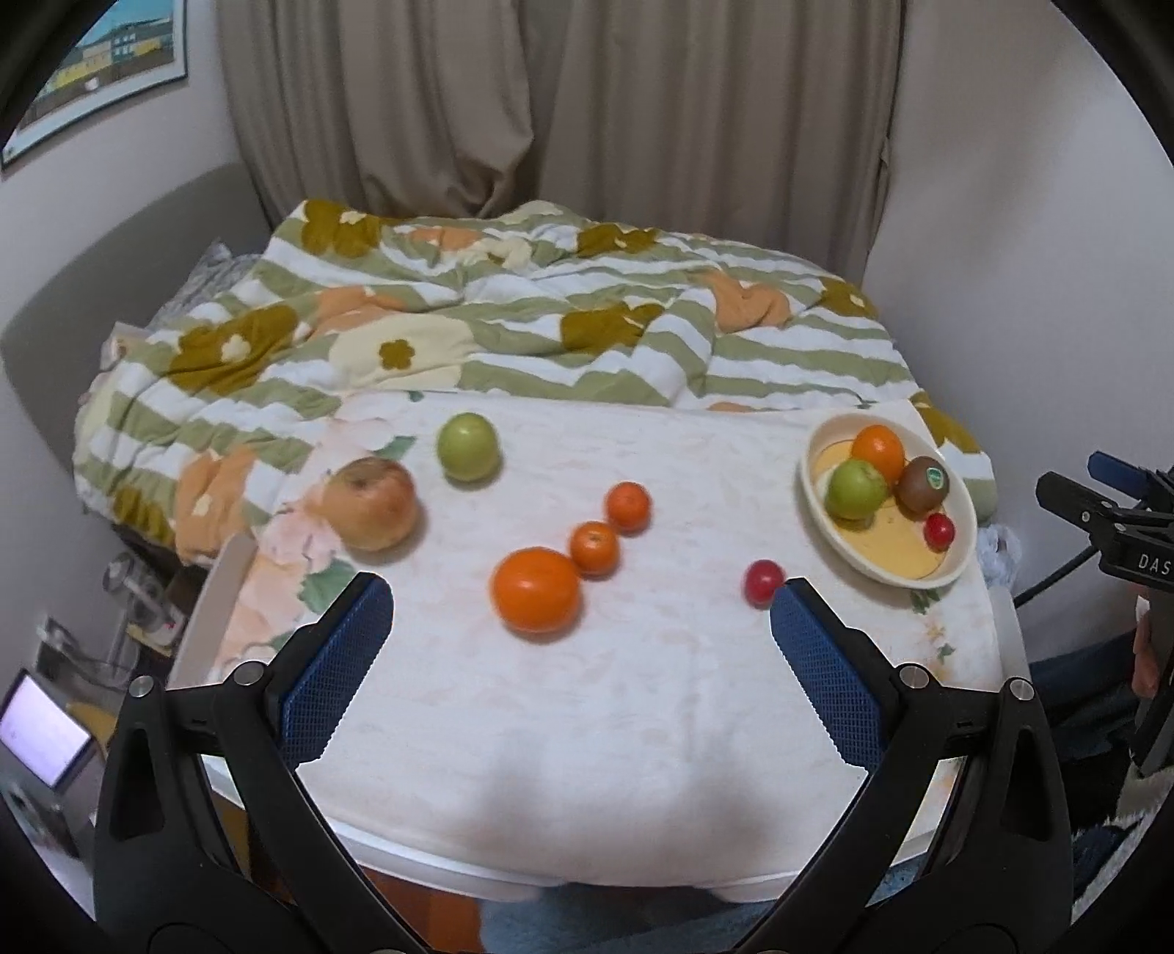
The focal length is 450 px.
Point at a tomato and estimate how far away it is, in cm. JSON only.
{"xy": [593, 544], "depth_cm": 30.0}
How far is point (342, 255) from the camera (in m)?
0.901
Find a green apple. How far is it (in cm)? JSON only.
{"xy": [467, 442], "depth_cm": 34.2}
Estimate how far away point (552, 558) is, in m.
0.279
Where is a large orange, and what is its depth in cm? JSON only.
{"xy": [536, 594], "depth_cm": 26.2}
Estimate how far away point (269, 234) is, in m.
1.224
